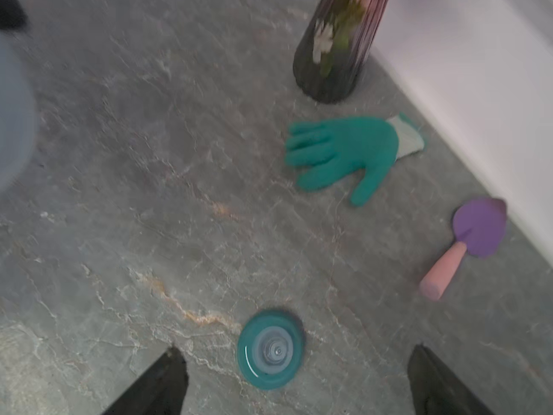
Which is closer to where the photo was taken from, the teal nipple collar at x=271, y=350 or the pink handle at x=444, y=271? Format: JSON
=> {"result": "teal nipple collar"}
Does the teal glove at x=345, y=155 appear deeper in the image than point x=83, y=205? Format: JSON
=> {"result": true}
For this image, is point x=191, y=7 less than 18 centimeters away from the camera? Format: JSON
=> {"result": false}
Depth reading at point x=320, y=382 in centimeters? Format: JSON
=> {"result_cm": 30.3}
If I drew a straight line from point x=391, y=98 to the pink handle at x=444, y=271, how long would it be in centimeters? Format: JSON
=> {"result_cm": 27.5}
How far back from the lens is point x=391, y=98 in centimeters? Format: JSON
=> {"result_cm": 46.6}
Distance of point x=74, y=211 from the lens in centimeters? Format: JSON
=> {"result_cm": 31.5}
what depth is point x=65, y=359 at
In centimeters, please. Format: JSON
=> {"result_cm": 27.2}
